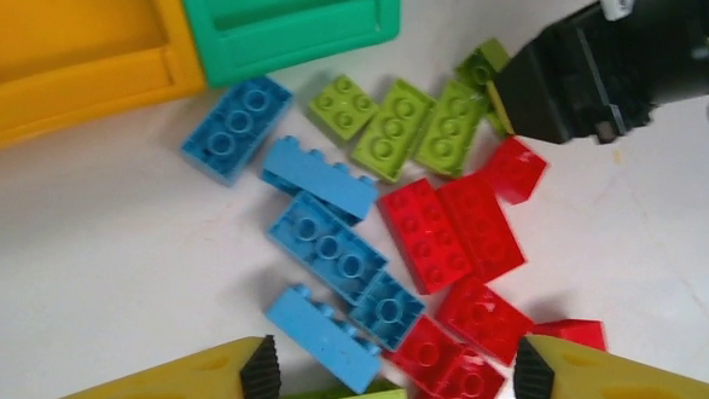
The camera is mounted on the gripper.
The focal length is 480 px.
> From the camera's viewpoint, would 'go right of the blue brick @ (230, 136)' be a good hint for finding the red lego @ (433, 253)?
yes
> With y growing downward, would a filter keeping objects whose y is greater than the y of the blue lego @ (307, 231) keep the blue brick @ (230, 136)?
no
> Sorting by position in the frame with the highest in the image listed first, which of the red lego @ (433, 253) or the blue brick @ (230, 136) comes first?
the blue brick
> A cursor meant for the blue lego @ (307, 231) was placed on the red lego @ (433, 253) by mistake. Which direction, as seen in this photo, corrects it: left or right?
left
